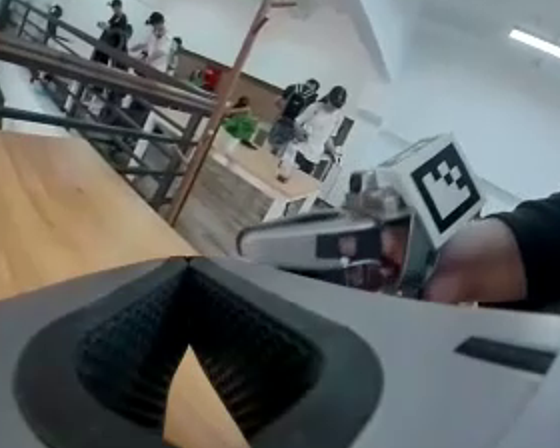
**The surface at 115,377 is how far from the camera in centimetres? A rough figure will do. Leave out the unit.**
8

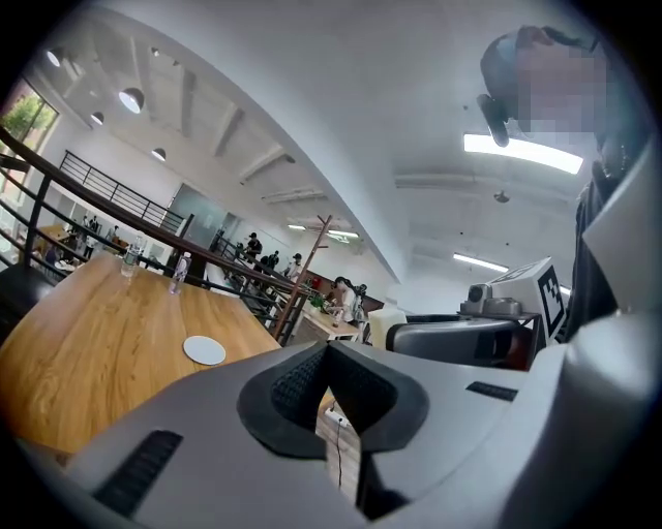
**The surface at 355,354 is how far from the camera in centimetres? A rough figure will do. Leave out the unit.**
8

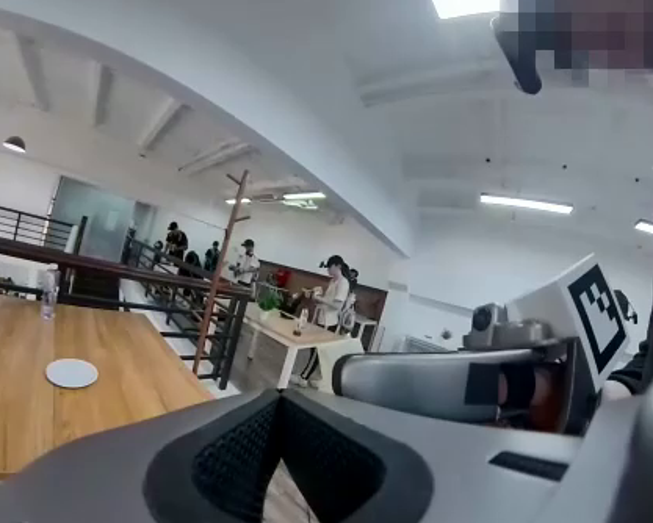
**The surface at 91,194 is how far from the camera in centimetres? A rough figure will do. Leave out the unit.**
378

